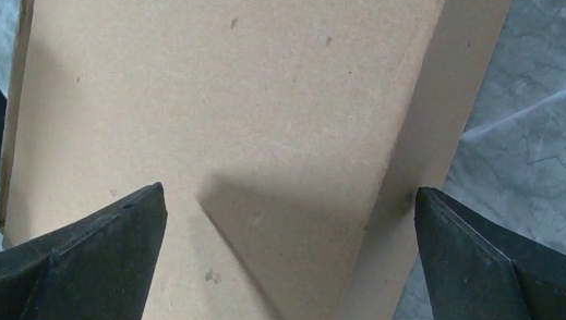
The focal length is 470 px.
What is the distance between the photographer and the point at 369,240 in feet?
0.42

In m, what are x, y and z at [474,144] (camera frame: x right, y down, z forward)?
(0.069, -0.006, 0.166)

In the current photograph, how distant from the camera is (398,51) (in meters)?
0.11

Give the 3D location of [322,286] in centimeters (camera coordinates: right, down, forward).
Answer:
(1.1, 3.5, 13.2)

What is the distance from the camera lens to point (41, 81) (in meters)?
0.21

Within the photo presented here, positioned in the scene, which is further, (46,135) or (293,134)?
(46,135)

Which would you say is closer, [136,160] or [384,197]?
[384,197]

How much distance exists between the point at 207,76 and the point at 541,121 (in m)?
0.11

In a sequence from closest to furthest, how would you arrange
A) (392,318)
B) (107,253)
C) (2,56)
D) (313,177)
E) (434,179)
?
(107,253) < (313,177) < (434,179) < (392,318) < (2,56)

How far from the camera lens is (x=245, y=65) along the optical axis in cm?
14.0

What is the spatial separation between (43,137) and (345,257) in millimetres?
155

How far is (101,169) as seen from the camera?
0.19m

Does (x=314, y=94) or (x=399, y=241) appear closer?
(x=314, y=94)

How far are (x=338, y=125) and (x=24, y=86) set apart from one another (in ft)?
0.54

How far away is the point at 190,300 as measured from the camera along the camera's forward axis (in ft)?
0.54

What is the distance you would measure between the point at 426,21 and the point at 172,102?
0.290 ft

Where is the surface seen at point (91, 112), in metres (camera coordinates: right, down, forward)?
(-0.075, -0.019, 0.189)

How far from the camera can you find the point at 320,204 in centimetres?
13.0

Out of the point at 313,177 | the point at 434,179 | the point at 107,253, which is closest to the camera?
the point at 107,253

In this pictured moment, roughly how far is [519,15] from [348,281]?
0.345ft

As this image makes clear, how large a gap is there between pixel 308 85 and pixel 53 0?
13.3cm

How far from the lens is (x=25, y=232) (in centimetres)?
23.0

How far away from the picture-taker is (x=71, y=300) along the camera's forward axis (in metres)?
0.09
